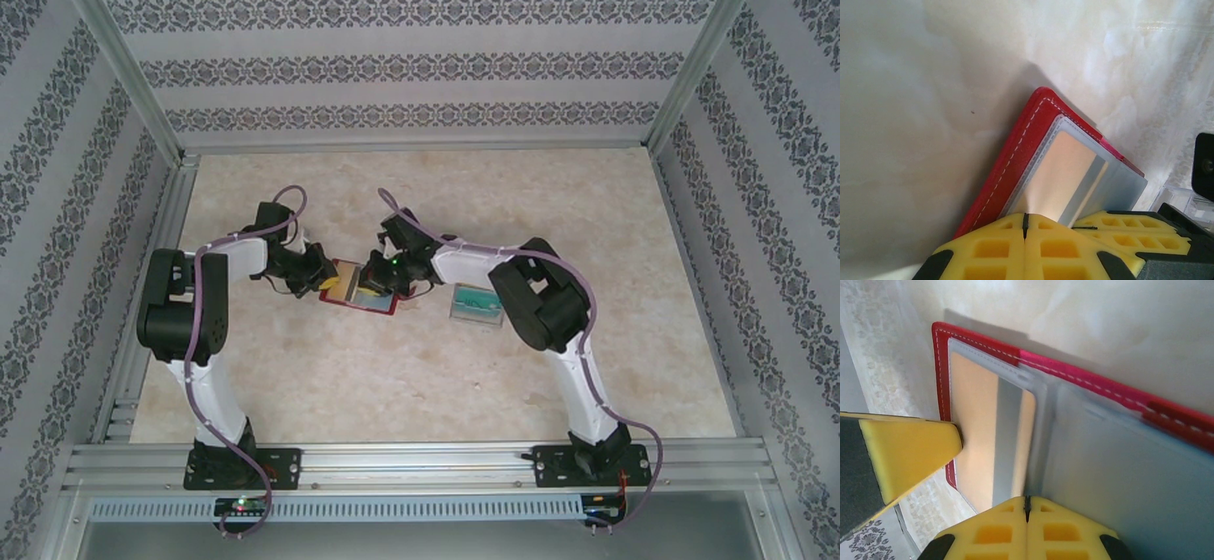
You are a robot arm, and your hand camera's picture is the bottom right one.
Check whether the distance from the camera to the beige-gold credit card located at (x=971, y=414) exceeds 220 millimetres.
no
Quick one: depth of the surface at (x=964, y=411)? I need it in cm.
11.9 centimetres
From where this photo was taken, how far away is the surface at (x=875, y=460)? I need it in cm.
8.9 centimetres
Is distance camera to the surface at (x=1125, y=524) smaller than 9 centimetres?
yes
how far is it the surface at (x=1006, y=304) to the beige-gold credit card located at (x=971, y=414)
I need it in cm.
5.4 centimetres
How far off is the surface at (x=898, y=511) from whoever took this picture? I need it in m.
0.545 metres
